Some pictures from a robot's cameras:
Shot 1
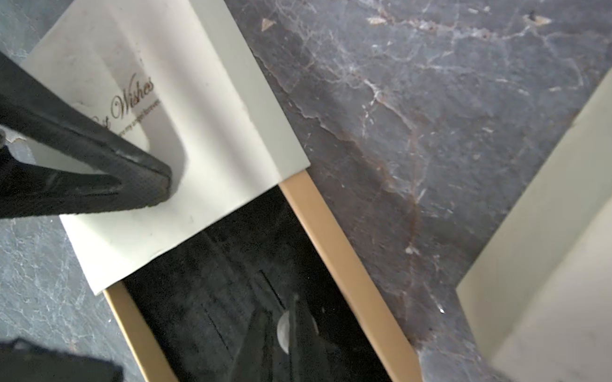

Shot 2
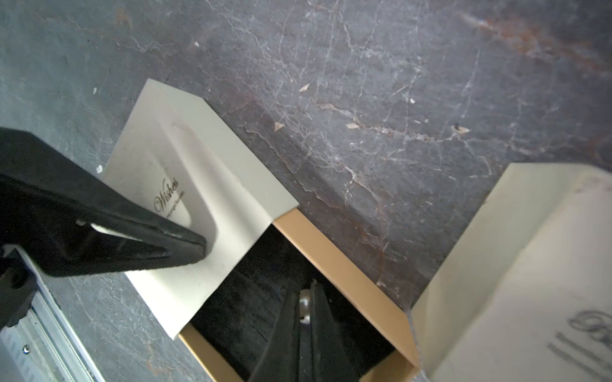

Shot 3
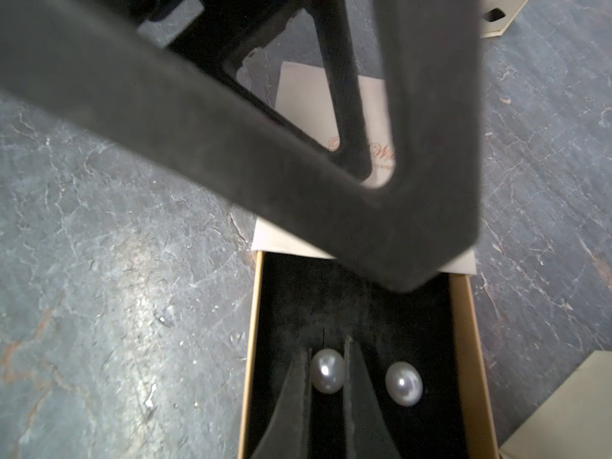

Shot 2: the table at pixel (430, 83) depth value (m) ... 0.099
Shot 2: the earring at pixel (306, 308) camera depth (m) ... 0.087
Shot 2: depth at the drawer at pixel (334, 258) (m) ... 0.105
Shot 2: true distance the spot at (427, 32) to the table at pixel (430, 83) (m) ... 0.021
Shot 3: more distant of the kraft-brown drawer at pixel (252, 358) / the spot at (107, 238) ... spot at (107, 238)
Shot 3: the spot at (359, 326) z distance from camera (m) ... 0.108
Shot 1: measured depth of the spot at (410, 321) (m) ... 0.127
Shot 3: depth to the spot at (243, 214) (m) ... 0.139
